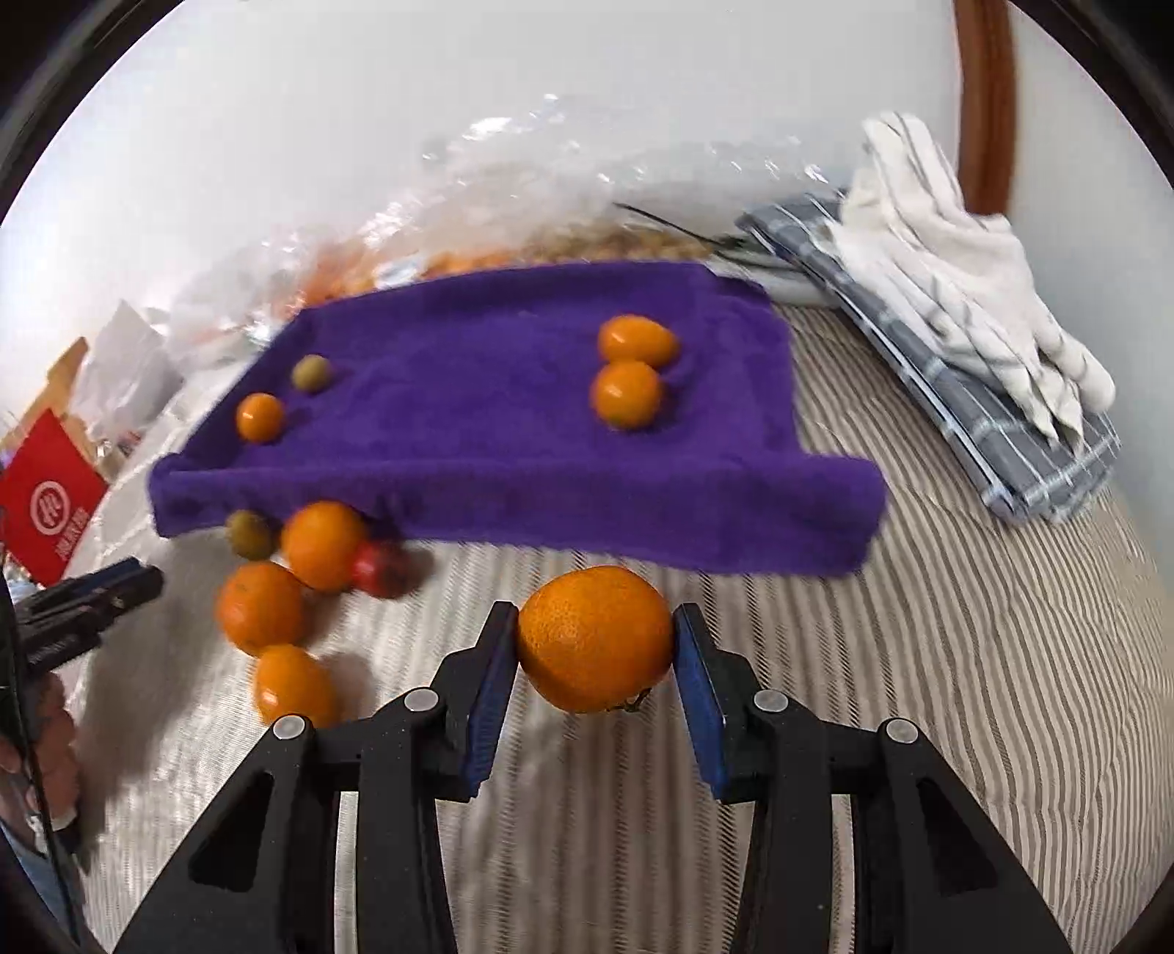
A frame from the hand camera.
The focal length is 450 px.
Input: quick one: in the image, would the large orange at (596, 630) go down or up to get to the white towel at (952, 273)? Answer in JSON.
Output: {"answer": "up"}
Input: Which way, closer to the camera or farther from it, must the white towel at (952, 273) be carried to arrive at the large orange at (596, 630)? Answer in JSON.
Output: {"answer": "closer"}
Input: Getting the white towel at (952, 273) to the large orange at (596, 630) means moving it which way on screen, right or left? Answer in JSON.
Output: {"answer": "left"}
Input: quick one: does the white towel at (952, 273) move right or left to get to the round orange at (323, 534)? Answer in JSON.
Output: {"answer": "left"}
Input: Given that the large orange at (596, 630) won't move, must the small orange at (291, 684) go left or right to reach it? Answer in JSON.
Output: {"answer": "right"}
Input: Can you confirm whether the large orange at (596, 630) is wider than 3 inches? Answer in JSON.
Output: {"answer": false}
